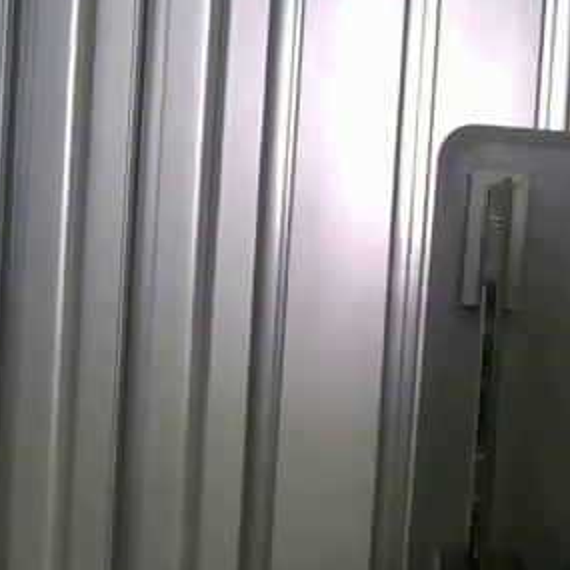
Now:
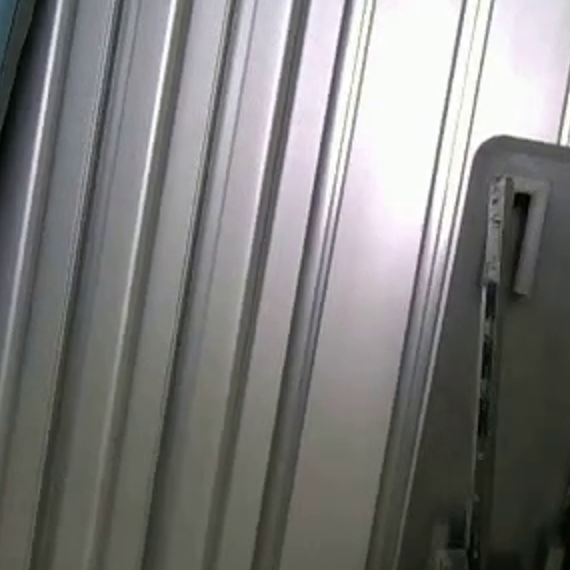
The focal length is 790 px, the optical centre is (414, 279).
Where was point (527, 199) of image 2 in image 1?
[504, 195]
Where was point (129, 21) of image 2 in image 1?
[26, 41]
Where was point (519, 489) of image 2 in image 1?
[534, 536]
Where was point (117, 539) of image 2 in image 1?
out of view
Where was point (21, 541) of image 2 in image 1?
out of view
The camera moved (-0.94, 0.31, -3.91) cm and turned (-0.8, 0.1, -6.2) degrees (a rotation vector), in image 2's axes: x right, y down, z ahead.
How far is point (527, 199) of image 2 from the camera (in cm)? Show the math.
Same point in image 1: (504, 195)
Lens distortion: small
Without the rotation = (504, 195) rotated by (0.8, -0.1, 6.2) degrees = (512, 194)
Shift in x = 512 - 527 = -15 px
Pixels from centre = 512 - 414 = 98 px
Depth = (focal length · move right - pixels from centre · move ahead) / shift = (790 · (-0.94) - 98 · (-3.91)) / (-15) = (-742.6 - (-383.18)) / (-15) = -359.42 / (-15) = 24.0 cm
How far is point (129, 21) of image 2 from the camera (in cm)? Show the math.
Same point in image 1: (26, 41)
Lens distortion: small
Without the rotation = (26, 41) rotated by (0.8, -0.1, 6.2) degrees = (51, -12)
Shift in x = 51 - 129 = -78 px
Pixels from centre = 51 - 414 = -363 px
Depth = (focal length · move right - pixels from centre · move ahead) / shift = (790 · (-0.94) - (-363) · (-3.91)) / (-78) = (-742.6 - 1419.33) / (-78) = -2161.93 / (-78) = 27.7 cm
